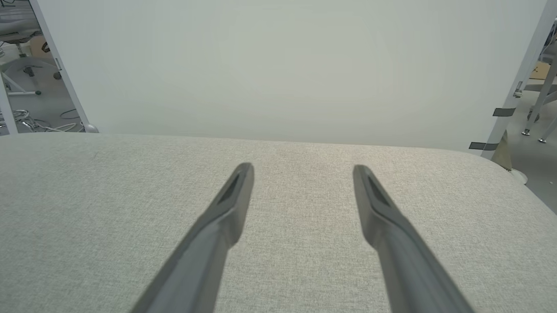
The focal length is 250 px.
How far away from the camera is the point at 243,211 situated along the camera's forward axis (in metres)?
0.092

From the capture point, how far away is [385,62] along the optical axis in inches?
21.28

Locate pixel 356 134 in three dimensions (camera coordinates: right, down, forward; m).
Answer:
(0.210, -0.058, 0.654)

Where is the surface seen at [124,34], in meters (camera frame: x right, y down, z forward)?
(-0.399, -0.316, 0.650)

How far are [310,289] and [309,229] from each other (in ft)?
0.224

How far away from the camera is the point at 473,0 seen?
43.9 cm

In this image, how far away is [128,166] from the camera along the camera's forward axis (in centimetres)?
40.5

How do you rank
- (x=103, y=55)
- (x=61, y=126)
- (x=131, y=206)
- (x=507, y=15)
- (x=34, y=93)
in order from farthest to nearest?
(x=34, y=93), (x=61, y=126), (x=103, y=55), (x=507, y=15), (x=131, y=206)

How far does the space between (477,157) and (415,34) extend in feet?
0.916

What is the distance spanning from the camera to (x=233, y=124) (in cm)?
72.7

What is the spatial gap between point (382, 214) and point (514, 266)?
0.948 feet

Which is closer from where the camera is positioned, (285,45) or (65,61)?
(285,45)

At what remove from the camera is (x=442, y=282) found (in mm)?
57

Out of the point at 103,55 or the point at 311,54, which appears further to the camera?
the point at 103,55

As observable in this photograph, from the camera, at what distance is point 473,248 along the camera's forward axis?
0.262 metres

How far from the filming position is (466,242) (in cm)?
26.9

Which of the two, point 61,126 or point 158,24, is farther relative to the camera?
point 61,126

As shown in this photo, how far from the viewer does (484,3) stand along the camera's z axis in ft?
1.433

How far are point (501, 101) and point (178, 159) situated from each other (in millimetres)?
695

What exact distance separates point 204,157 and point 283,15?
35.9 cm

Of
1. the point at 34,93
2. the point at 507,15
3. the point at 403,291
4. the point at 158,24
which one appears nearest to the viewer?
the point at 403,291

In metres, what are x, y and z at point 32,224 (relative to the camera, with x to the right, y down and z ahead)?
(-0.294, 0.081, 0.307)

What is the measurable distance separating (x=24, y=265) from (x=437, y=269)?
1.208 ft
